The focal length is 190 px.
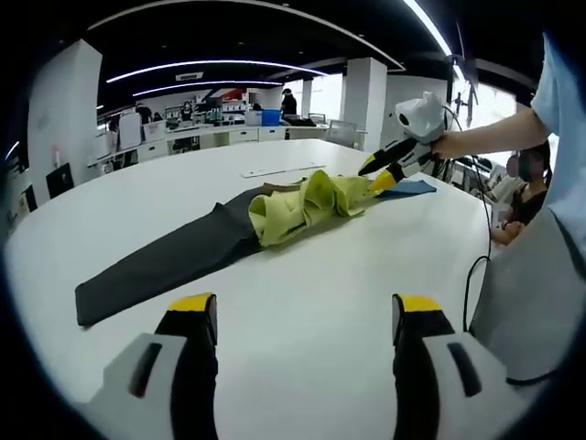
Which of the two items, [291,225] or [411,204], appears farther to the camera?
[411,204]

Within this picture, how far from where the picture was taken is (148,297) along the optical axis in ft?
0.52

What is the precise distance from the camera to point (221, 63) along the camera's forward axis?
151.57 inches

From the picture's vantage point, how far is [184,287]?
7.29 inches

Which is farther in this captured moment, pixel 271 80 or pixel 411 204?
pixel 271 80

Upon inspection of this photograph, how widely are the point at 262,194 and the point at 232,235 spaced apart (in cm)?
14.7

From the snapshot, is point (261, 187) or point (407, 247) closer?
point (407, 247)

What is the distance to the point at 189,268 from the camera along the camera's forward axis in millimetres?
211

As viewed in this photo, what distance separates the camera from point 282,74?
5561 mm

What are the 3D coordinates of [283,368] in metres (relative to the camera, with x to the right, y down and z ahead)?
(-0.015, 0.128, 0.124)

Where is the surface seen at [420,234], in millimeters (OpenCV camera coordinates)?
(224, 36, 314)

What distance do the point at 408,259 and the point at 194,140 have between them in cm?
487.5

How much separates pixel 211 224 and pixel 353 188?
0.845 ft

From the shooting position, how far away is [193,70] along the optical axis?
3.78 meters

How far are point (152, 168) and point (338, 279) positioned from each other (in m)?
0.83

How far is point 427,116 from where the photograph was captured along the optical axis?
0.23m

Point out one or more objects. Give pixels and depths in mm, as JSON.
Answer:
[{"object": "dark template", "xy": [165, 261], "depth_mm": 212}, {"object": "white table", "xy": [302, 302], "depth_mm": 189}]

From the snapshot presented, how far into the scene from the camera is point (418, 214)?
381mm
